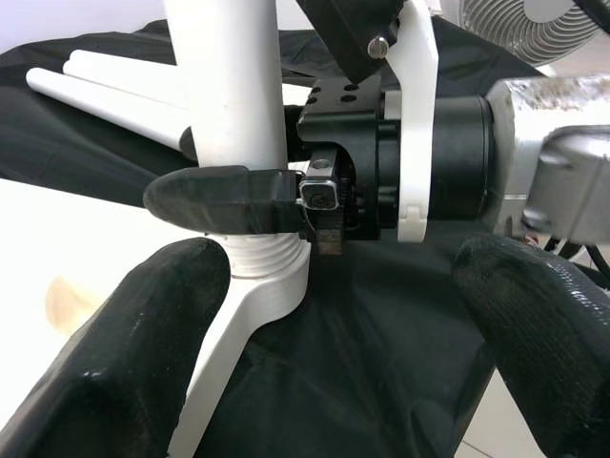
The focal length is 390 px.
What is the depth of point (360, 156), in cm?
13.3
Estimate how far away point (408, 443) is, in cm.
15.6
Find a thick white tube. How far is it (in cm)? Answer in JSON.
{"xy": [153, 119], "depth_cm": 30.3}
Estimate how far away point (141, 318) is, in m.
0.063
